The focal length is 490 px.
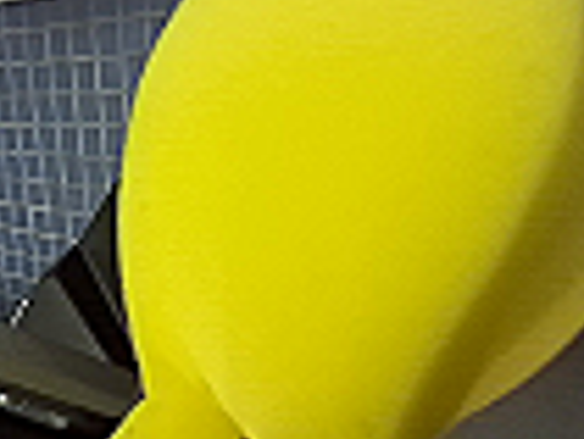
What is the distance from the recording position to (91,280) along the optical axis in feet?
1.672

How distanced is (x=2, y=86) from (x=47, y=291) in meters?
0.527

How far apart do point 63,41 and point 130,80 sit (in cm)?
15.3

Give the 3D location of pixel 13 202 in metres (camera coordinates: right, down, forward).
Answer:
(-0.543, -0.034, 0.878)

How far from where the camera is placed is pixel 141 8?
659mm

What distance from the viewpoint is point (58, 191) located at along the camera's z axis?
0.820 metres

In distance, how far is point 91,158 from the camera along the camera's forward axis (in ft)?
2.523

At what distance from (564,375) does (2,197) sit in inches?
37.32

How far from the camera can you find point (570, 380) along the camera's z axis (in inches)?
11.13

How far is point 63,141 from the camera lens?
78.6 centimetres

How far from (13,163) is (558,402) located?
900 millimetres

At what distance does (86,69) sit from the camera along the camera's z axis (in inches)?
28.70

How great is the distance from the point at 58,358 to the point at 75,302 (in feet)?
0.764

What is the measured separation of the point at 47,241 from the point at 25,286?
0.141 metres

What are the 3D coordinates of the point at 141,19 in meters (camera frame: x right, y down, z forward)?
(-0.210, -0.282, 0.663)

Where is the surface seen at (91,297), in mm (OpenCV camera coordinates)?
(-216, 84, 498)

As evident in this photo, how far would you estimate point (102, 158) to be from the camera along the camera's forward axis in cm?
75.8

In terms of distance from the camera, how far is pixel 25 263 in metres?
0.909
